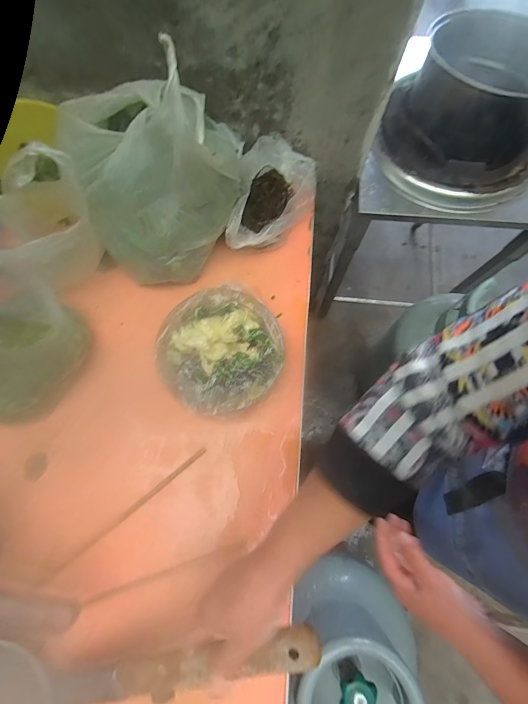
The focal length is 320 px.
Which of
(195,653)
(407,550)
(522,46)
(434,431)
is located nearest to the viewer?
(434,431)

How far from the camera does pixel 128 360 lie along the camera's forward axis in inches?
22.10

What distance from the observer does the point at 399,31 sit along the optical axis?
1.430 ft

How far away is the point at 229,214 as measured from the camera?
0.516 metres

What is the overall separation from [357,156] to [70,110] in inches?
19.58

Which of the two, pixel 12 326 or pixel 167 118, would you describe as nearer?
pixel 167 118

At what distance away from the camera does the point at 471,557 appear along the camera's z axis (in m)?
0.503

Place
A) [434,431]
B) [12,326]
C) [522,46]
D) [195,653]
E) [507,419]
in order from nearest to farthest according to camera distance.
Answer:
[507,419]
[434,431]
[195,653]
[12,326]
[522,46]

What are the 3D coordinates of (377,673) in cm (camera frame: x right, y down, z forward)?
(20.2, 57.3, 56.6)

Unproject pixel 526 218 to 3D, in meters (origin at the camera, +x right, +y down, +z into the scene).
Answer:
(0.555, -0.283, 0.672)

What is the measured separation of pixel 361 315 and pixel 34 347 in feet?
3.963

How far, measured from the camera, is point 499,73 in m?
0.682

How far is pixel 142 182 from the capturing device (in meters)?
0.444

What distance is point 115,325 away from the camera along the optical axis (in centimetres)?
55.7

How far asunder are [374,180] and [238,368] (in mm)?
546

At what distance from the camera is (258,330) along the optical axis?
499 mm

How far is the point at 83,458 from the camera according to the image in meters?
0.494

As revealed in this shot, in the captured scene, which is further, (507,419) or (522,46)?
(522,46)

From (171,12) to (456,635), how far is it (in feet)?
2.680

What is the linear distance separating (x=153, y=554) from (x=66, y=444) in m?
0.212

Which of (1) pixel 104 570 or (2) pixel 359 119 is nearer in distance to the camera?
(1) pixel 104 570

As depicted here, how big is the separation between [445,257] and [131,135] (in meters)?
1.421

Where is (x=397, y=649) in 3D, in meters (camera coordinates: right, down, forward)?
(0.236, 0.526, 0.562)
